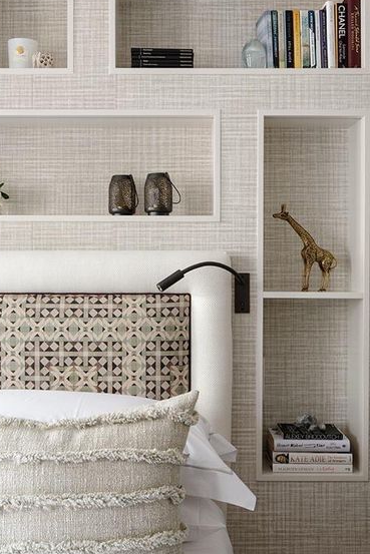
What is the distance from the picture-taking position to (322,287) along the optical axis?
2517 mm

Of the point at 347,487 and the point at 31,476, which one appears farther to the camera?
the point at 347,487

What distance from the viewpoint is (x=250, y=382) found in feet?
8.00

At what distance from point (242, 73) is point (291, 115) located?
0.20 metres

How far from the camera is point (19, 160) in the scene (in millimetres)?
2605

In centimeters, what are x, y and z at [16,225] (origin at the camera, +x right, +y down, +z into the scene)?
(-52, -16, 244)

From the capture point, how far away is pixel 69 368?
233cm

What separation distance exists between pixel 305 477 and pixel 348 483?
0.14m

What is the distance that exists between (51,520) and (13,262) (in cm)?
92

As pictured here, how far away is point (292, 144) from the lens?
262cm

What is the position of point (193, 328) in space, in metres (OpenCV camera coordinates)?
(0.02, 0.15, 2.34)

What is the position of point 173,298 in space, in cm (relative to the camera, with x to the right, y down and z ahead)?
(-3, 6, 234)

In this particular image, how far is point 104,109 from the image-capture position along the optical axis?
94.9 inches

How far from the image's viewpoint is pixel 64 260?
2.34m

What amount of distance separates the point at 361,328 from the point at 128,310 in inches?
28.7

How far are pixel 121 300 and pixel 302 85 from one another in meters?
0.86

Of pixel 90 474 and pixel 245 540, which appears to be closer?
pixel 90 474

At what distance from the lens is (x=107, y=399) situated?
2.09 meters

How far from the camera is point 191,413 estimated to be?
1.78m

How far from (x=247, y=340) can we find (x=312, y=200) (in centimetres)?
54

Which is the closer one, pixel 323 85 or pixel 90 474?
pixel 90 474
